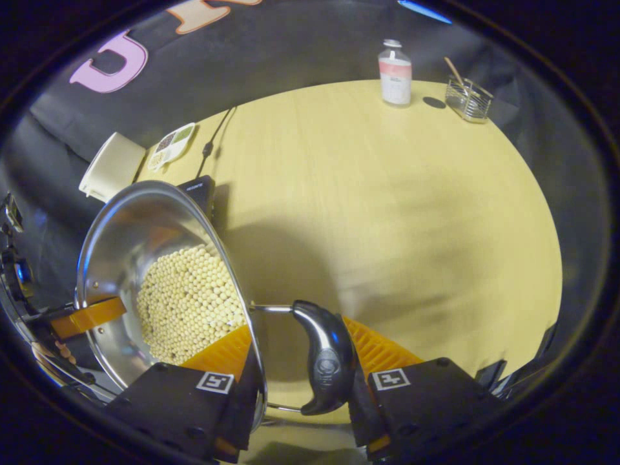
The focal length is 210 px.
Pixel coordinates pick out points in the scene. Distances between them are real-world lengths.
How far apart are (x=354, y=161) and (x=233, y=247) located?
249 millimetres

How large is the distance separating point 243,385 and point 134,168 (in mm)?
689

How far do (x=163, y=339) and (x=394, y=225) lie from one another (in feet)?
1.120

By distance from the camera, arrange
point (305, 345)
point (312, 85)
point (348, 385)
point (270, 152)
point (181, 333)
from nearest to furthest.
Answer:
point (348, 385) → point (181, 333) → point (305, 345) → point (270, 152) → point (312, 85)

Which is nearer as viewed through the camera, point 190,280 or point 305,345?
point 190,280

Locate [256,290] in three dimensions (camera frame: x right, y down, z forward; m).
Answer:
(-0.075, 0.092, 0.274)

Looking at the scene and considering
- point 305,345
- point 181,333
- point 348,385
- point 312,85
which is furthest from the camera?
point 312,85

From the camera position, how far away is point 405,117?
0.328 meters

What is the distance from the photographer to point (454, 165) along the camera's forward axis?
0.272m

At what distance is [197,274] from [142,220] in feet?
0.324

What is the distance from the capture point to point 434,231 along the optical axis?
0.813 feet

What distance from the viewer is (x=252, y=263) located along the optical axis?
0.291 m

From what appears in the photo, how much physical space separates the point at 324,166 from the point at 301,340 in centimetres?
29.4

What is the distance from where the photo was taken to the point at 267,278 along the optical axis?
277 mm

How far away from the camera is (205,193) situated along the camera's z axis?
0.940 feet

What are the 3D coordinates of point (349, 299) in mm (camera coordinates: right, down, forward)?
(50, 95, 242)

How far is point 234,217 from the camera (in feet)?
1.078

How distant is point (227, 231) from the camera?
32.2 centimetres

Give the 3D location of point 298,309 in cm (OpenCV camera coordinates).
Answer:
(-0.6, 5.1, 11.2)

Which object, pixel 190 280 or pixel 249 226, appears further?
pixel 249 226

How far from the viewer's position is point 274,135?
0.381 meters

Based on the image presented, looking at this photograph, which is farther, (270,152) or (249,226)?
(270,152)

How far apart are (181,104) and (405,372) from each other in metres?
0.689
